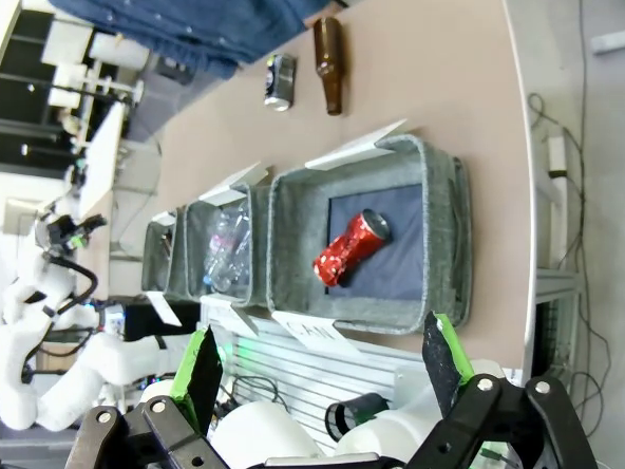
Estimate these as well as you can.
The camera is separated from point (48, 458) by 326.9 centimetres.
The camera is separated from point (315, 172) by 57.4 centimetres.
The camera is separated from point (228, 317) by 73.2 centimetres.
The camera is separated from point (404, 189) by 53.1 centimetres.
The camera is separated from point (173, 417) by 9.1 centimetres.
